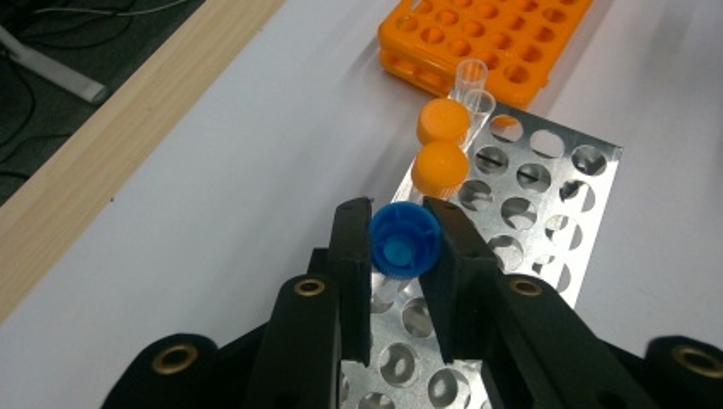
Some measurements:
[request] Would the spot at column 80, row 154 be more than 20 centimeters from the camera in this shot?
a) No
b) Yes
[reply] b) Yes
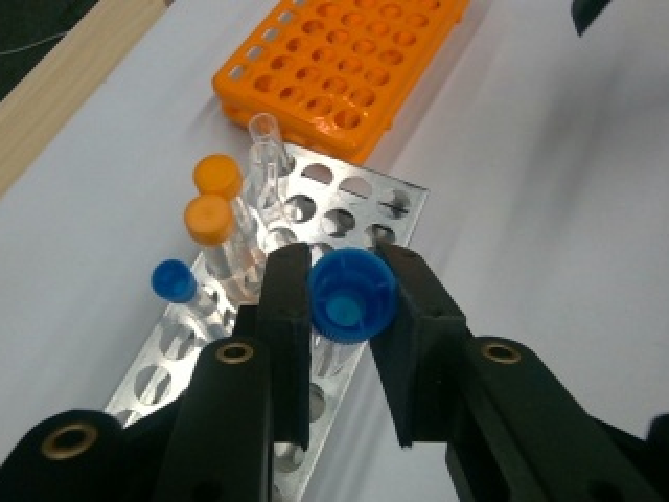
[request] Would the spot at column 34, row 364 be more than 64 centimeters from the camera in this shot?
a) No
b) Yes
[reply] a) No
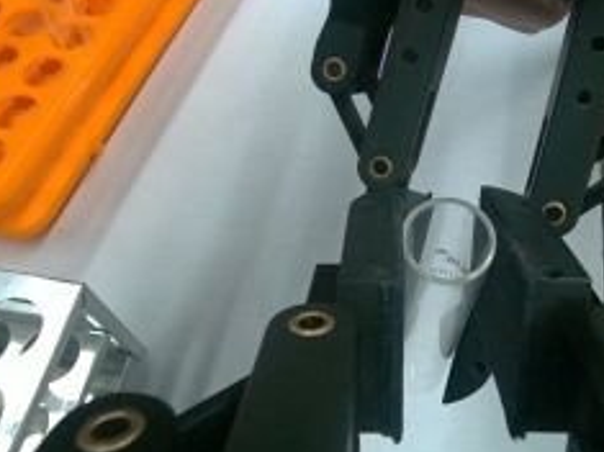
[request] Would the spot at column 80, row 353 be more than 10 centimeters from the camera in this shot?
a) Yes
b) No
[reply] a) Yes
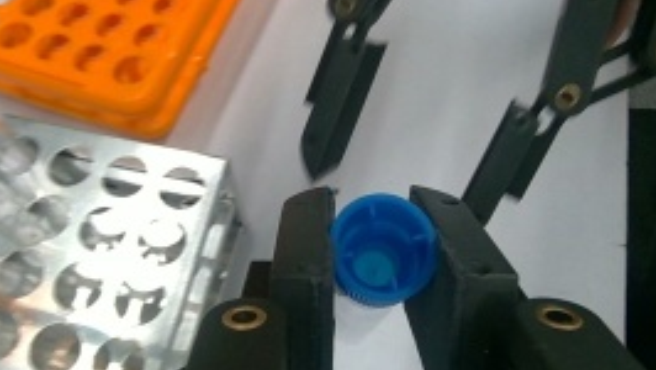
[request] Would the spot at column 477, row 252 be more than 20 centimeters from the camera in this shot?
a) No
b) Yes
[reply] a) No
